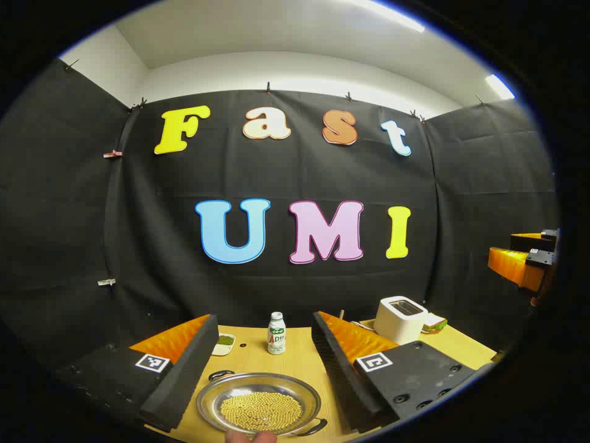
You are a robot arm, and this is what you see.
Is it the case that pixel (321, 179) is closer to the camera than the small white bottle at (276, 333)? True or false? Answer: false
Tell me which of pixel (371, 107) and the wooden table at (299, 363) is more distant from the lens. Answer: Pixel (371, 107) is farther.
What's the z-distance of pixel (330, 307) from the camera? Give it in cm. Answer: Depth: 86.3 centimeters.
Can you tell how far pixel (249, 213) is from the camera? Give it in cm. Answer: Its depth is about 84.1 centimeters.
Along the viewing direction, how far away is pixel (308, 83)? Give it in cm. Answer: Depth: 96.6 centimeters.
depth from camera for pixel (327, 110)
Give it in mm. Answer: About 945 millimeters from the camera.
